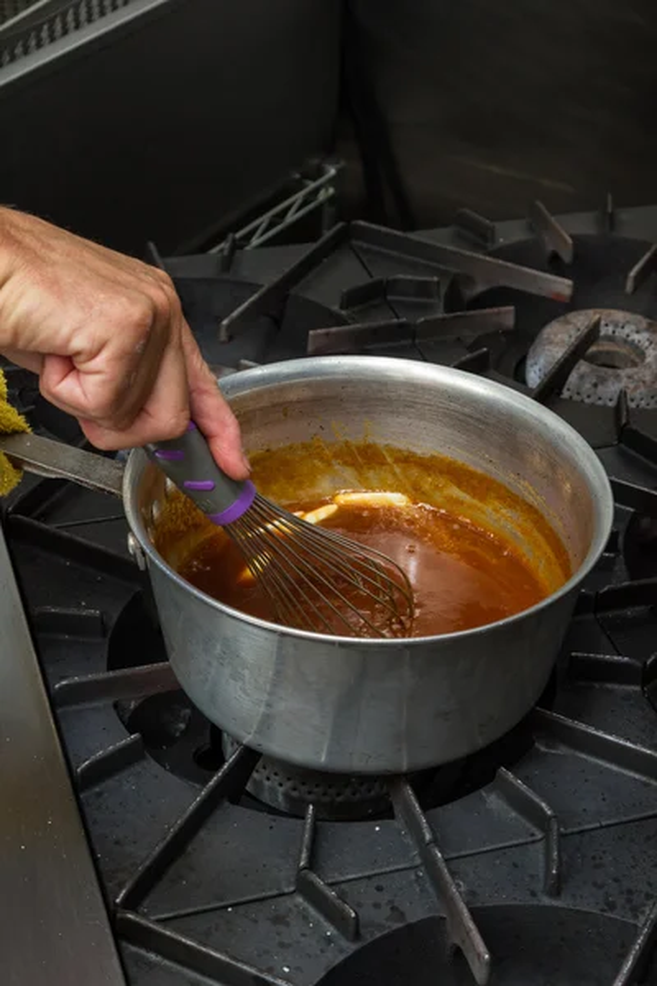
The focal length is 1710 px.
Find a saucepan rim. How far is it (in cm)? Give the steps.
Pixel: (390, 373)
Edge pixels: (124, 482), (610, 485)
Size in the image = √((610 - 124)² + (485 - 482)²) = 486 px
Physical size ≈ 22.0 cm
Depth = focal length × physical size / size in the image = 1710 × 22.0 / 486 = 77.4 cm
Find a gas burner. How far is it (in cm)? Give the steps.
Pixel: (312, 789)
Edge pixels: (225, 758), (386, 807)
Size in the image = √((386 - 225)² + (807 - 758)²) = 168 px
Physical size ≈ 7.4 cm
Depth = focal length × physical size / size in the image = 1710 × 7.4 / 168 = 75.3 cm
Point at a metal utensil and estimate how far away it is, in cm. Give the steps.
Pixel: (294, 551)
Edge pixels: (150, 446), (403, 636)
Size in the image = √((403 - 150)² + (636 - 446)²) = 316 px
Physical size ≈ 14.1 cm
Depth = focal length × physical size / size in the image = 1710 × 14.1 / 316 = 76.3 cm
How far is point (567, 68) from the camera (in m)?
1.078
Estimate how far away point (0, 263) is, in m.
0.632
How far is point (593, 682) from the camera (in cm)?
78.0
